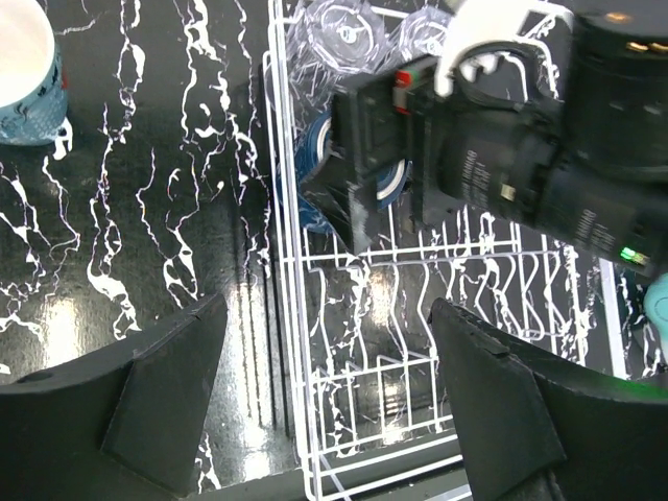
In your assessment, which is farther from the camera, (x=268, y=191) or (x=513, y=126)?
(x=268, y=191)

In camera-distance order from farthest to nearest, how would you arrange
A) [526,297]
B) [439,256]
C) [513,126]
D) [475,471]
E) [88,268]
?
1. [526,297]
2. [439,256]
3. [88,268]
4. [513,126]
5. [475,471]

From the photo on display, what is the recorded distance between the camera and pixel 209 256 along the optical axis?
0.348 m

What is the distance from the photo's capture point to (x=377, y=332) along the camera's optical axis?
406 millimetres

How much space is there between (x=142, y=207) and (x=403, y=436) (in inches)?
12.84

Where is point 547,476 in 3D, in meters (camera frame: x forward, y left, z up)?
(0.072, -0.038, -0.040)

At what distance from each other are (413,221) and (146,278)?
22.0cm

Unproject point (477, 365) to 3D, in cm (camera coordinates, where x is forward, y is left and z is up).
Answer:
(10.5, -3.7, -2.9)

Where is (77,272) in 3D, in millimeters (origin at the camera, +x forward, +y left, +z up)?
(309, 198, -14)

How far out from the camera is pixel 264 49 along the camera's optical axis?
381mm

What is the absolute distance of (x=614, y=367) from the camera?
21.21 inches

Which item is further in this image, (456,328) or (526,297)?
(526,297)

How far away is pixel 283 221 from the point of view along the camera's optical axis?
37.7 cm

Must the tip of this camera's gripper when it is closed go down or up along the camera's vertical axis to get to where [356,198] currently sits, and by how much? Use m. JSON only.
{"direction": "up", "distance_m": 0.050}

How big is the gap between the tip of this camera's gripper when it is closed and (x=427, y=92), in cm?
11.4

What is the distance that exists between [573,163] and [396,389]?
29.9 centimetres

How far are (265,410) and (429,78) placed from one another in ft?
0.969

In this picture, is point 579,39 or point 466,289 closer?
point 579,39

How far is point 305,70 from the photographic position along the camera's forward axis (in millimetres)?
307

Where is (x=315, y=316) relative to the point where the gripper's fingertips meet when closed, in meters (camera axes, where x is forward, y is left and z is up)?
(0.232, 0.017, -0.039)

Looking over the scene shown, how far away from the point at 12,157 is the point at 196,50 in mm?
170

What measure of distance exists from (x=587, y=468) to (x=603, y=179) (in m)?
0.138

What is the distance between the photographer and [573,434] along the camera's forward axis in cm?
6.4

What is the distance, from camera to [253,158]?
14.53 inches

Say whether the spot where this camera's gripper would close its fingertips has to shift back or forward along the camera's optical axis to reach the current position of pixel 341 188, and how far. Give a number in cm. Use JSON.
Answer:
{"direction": "forward", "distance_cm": 9.5}

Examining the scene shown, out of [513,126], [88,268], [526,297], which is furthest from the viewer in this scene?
[526,297]

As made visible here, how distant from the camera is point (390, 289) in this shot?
16.34 inches
